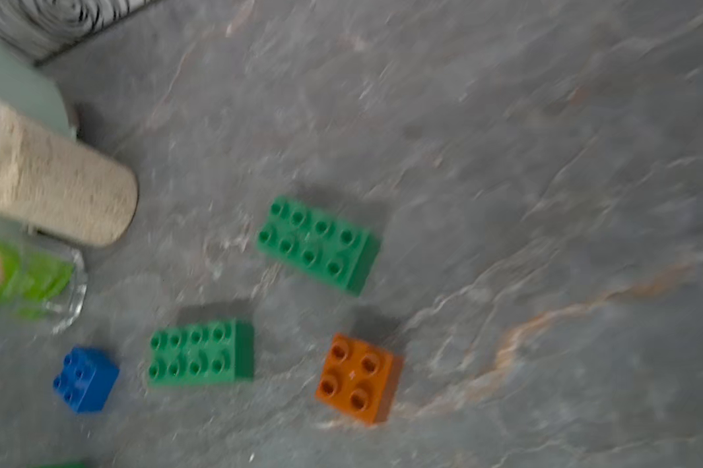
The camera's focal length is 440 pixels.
How wide is the orange brick at (358, 383), so I know how far to open the claw? Roughly is fine. Write numbers in words.
four centimetres

